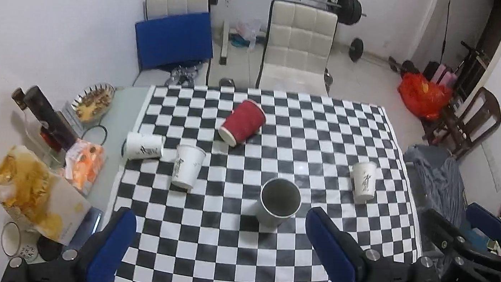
Can you estimate how long the white paper cup located at <189, 160> is in metres? Just the number.
Answer: 0.100
From the image, estimate how long the red paper cup located at <245, 121> really is. In metres, please. Just the number.
Answer: 0.128
Could you tell me the width of the red paper cup located at <245, 121> in metres? Just the number.
Answer: 0.077
will need to grip the white paper cup located at <189, 160>, how wide is it
In metres, please. Just the number.
Answer: 0.060
Seen from the camera, which is farther off, the checkered cloth located at <201, 266> or the red paper cup located at <245, 121>?
Answer: red paper cup
